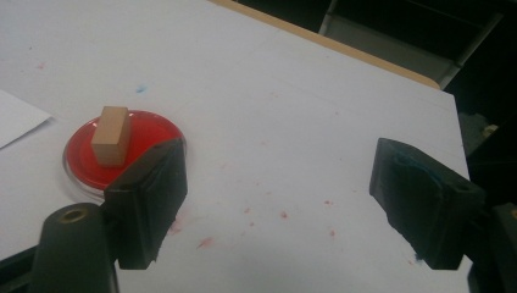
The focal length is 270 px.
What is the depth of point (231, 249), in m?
0.166
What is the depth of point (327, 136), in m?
0.265
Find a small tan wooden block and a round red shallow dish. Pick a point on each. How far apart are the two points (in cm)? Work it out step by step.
Small tan wooden block: at (112, 136), depth ≈ 16.2 cm
Round red shallow dish: at (153, 130), depth ≈ 20.3 cm
Offset in the image plane ≈ 1.1 cm
Depth offset = 20.3 - 16.2 = 4.1 cm
Distance = √(offset in the image plane² + depth offset²) = √(1.1² + 4.1²) = 4.2 cm
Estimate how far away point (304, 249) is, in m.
0.177
